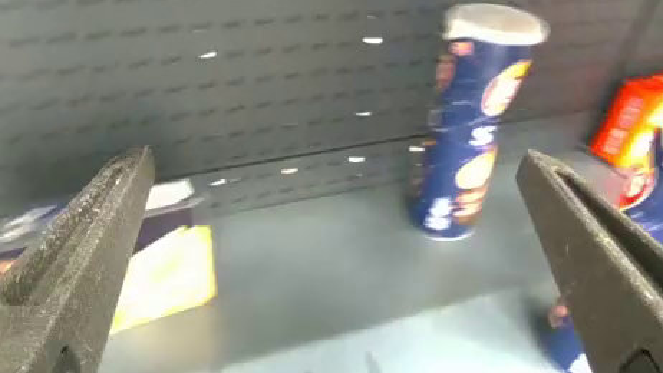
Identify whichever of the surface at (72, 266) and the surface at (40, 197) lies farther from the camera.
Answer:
The surface at (40, 197)
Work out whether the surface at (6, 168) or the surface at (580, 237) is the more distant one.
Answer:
The surface at (6, 168)
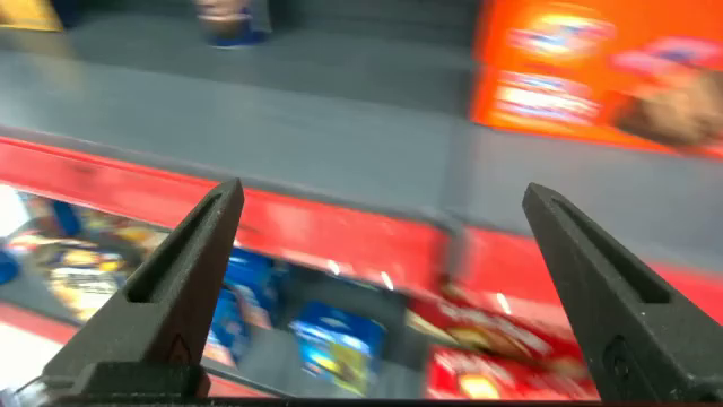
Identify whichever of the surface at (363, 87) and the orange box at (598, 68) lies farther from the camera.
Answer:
The surface at (363, 87)
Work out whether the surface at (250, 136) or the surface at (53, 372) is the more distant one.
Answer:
The surface at (250, 136)
